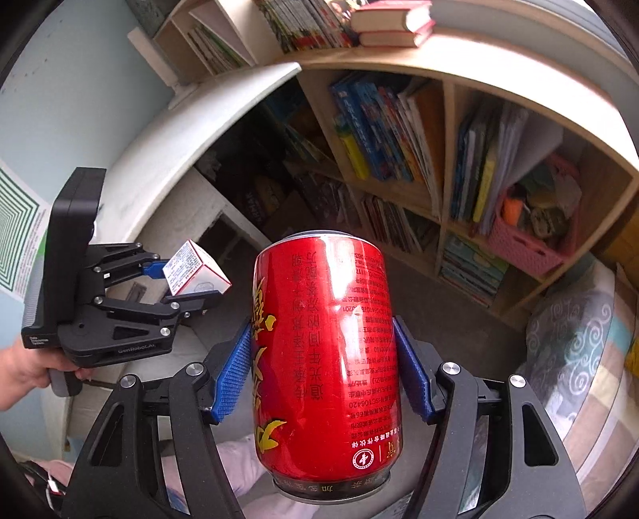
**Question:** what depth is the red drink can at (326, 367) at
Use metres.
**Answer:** 0.073 m

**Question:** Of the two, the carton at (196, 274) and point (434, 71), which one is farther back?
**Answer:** point (434, 71)

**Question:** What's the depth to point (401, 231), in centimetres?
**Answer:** 80.9 cm

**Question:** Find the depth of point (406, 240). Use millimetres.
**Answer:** 843 mm

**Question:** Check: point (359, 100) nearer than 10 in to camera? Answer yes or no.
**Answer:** no

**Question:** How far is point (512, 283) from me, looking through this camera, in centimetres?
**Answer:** 66.8 cm

